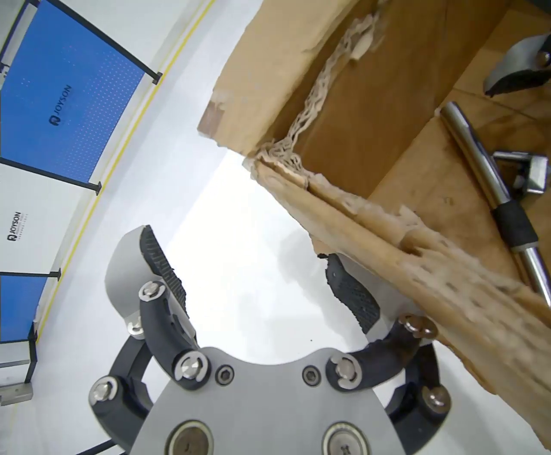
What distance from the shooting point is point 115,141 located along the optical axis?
218.4 centimetres

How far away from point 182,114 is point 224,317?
74.98 inches

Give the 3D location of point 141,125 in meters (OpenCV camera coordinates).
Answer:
(-1.273, -1.080, 2.032)

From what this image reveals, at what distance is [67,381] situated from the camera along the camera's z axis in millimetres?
2006

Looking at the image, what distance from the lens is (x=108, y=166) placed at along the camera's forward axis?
227.3 cm

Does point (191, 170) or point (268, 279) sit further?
point (191, 170)

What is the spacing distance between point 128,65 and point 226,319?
2668 mm

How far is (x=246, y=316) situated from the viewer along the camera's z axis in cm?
25.4

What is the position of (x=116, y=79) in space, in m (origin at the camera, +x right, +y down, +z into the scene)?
(-1.462, -1.474, 1.868)

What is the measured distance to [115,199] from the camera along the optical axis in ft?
6.703

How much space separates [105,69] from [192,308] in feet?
8.507

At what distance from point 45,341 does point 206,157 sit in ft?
11.226

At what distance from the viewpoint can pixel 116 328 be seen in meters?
1.688

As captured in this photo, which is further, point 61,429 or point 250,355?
point 61,429

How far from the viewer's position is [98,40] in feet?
5.293

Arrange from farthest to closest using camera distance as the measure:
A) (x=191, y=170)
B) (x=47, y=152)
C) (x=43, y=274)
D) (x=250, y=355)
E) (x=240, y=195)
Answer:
(x=43, y=274)
(x=47, y=152)
(x=191, y=170)
(x=240, y=195)
(x=250, y=355)

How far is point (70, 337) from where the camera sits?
2117mm
